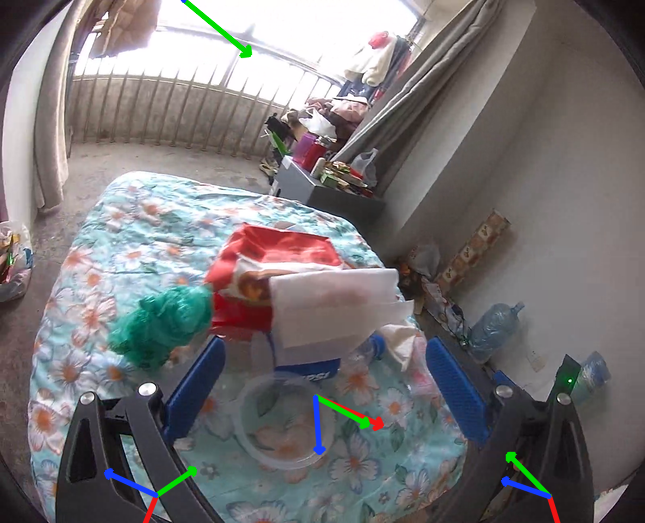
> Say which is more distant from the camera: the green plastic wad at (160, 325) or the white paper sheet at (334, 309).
The white paper sheet
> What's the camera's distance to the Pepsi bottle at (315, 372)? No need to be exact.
0.23m
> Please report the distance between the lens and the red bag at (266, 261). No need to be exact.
0.24m
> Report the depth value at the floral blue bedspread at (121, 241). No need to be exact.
0.27m
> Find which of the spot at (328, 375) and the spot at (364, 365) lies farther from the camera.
The spot at (364, 365)
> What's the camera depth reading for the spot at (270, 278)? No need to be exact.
0.22m
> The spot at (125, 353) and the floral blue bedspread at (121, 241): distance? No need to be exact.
0.19m
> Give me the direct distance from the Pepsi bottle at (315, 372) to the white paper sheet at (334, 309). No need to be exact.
0.07m
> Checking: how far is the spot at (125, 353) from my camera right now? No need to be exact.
0.17m
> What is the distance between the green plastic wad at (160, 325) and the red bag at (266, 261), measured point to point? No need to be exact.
0.12m
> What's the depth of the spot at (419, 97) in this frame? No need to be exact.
1.14m
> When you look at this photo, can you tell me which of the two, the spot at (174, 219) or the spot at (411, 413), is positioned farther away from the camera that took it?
The spot at (174, 219)
